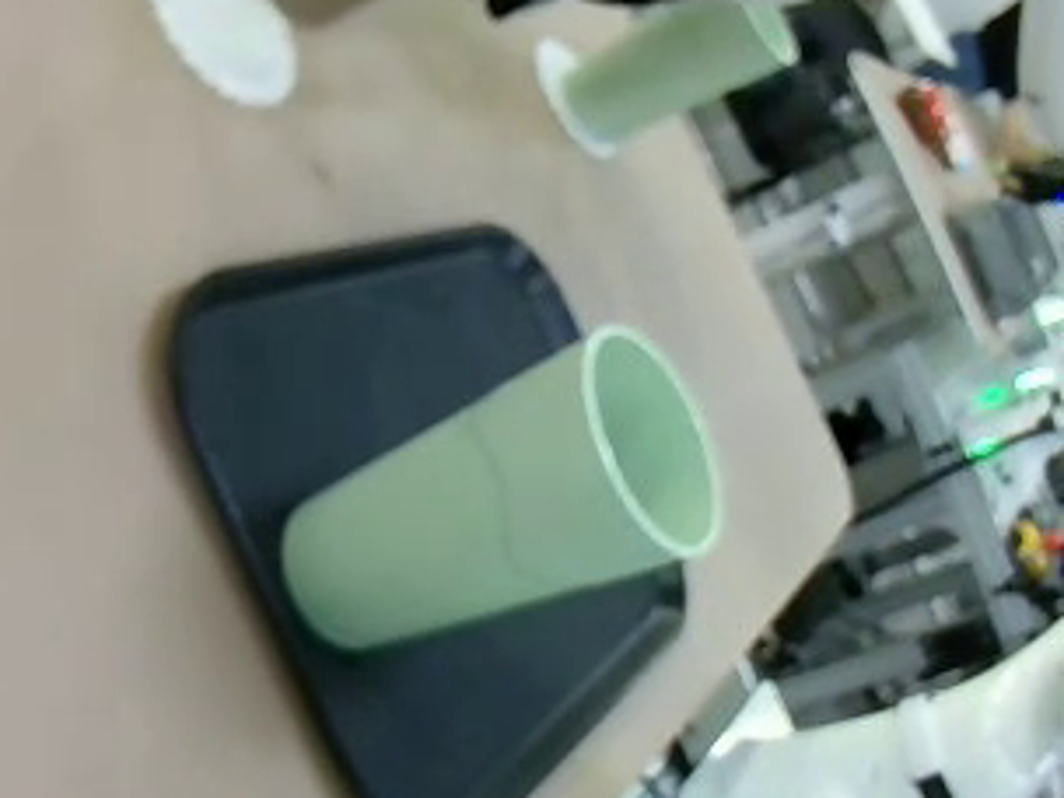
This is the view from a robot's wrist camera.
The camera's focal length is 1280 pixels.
Is the breadth of the mint green cup @ [575, 481] smaller than 4.6 centimetres? Write 1 for yes and 0 for no.
0
What size is the mint green cup @ [575, 481] along its longest edge, in cm? Just the number.
17.3
Which one is closer up, the black tray or the mint green cup @ [575, 481]?
mint green cup
